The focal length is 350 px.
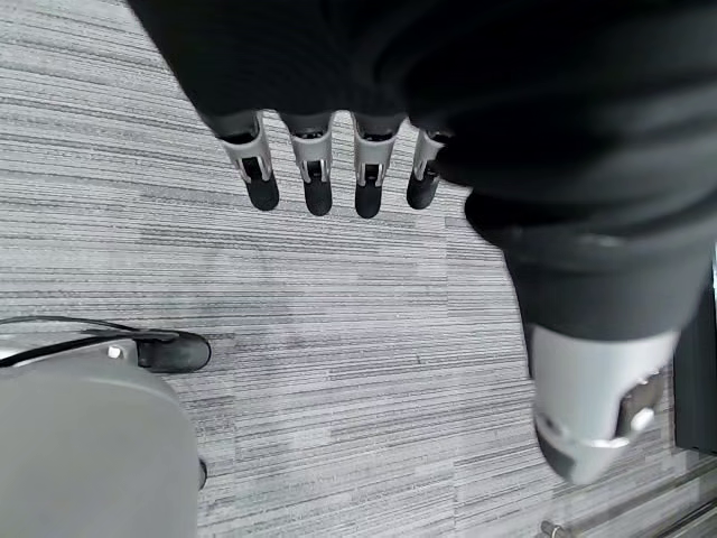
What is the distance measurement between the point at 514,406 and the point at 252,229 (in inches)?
29.18

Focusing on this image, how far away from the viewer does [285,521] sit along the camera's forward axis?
24.91 inches

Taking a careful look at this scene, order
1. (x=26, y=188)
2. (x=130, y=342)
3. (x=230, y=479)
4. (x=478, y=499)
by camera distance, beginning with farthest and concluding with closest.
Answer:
(x=478, y=499) > (x=230, y=479) > (x=26, y=188) > (x=130, y=342)

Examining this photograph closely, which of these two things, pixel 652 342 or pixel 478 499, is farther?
pixel 478 499

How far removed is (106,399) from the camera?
159mm

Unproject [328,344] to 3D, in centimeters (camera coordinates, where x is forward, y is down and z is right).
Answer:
(68.1, 10.8, -7.3)

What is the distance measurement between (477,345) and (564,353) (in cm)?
79.3

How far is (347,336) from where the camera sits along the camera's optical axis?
69.8 cm

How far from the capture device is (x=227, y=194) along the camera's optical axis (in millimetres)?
615

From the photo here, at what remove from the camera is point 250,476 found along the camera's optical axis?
61.1 cm

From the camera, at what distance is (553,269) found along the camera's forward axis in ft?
0.223

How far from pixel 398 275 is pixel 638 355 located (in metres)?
0.677

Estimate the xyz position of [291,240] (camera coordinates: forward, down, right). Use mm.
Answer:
(659, -92, -140)

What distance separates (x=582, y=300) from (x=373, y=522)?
2.578ft

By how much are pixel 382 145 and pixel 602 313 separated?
99 millimetres

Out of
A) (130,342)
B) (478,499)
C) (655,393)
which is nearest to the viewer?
(655,393)

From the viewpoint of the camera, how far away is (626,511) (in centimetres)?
105.6

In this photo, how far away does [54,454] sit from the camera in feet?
0.473

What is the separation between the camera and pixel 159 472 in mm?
182

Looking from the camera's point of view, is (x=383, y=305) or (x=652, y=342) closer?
(x=652, y=342)

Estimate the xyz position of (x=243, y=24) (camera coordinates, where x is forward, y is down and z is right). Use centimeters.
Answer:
(6.3, -4.7, -2.2)

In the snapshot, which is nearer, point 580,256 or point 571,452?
point 580,256

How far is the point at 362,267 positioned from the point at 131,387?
0.569 meters
